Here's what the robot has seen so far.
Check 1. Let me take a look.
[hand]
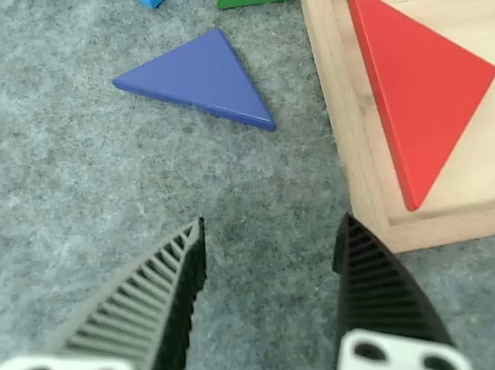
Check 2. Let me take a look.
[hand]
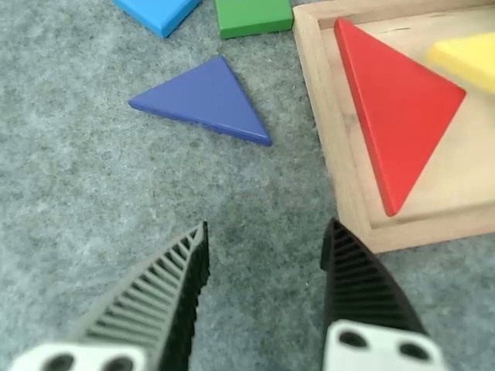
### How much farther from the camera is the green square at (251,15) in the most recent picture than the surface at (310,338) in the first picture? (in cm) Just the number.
2.4

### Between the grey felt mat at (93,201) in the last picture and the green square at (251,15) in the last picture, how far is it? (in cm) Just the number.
9.2

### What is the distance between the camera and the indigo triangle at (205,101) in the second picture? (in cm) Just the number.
12.8

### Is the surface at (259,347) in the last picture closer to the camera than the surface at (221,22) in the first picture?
Yes.

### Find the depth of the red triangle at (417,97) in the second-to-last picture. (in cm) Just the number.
12.9

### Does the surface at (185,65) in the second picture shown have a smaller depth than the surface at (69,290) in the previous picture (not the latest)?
No.

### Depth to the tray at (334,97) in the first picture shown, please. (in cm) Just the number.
12.5

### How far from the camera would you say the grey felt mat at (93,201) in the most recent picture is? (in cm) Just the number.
12.3

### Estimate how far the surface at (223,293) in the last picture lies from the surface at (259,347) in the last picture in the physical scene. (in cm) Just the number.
2.0

